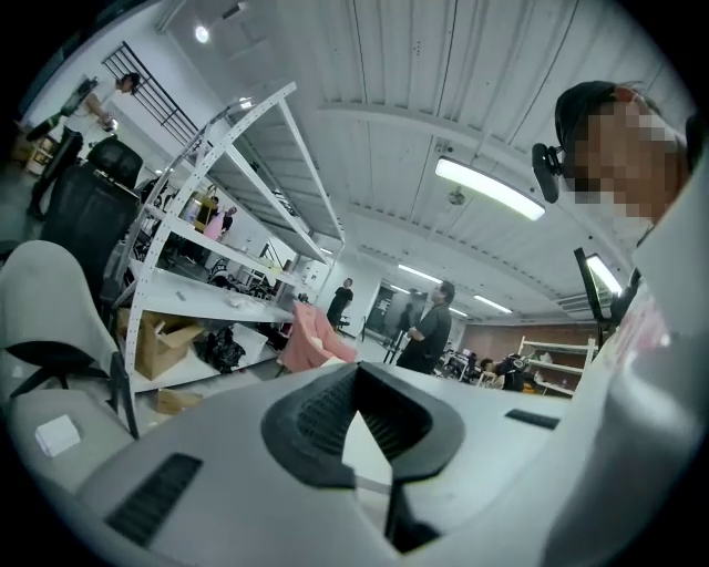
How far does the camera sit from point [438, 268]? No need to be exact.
4.21 meters
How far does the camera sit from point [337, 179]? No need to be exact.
2.61 meters
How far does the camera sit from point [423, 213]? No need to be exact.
2.55 meters
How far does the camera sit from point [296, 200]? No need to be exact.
1.74 meters
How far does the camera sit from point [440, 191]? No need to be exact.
1.96 meters
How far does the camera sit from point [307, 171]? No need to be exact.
1.15 meters
